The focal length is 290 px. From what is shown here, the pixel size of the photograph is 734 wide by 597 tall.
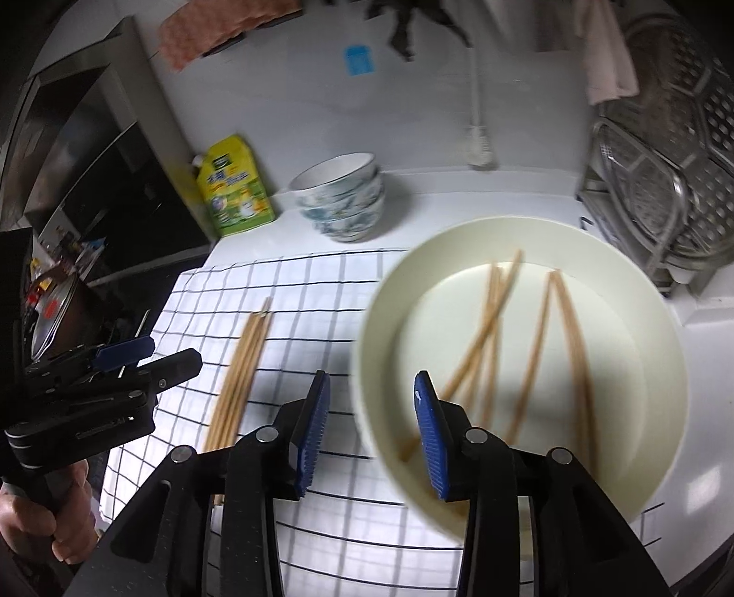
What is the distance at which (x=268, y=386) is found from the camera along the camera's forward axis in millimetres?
287

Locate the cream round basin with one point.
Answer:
[651,455]

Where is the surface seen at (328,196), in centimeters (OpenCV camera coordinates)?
(-4.5, -12.0, 32.2)

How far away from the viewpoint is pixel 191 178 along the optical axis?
0.423 metres

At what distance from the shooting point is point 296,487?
6.1 cm

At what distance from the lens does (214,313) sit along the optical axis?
373mm

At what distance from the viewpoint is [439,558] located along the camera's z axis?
15.3cm

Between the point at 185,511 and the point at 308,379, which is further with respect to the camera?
the point at 308,379

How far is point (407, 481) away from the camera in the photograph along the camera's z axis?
16.1 centimetres

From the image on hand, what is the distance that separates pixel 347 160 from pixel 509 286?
27.9 centimetres

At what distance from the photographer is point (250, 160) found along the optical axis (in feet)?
1.386

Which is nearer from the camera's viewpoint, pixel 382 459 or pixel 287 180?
pixel 382 459

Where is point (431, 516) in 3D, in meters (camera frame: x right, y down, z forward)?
(0.037, 0.123, 0.126)

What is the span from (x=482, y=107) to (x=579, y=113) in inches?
6.39

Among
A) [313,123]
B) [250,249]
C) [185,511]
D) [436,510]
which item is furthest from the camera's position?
[250,249]

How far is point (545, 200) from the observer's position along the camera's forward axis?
1.274 ft

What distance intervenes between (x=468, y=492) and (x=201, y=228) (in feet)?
1.826

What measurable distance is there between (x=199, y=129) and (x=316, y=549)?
0.609 meters
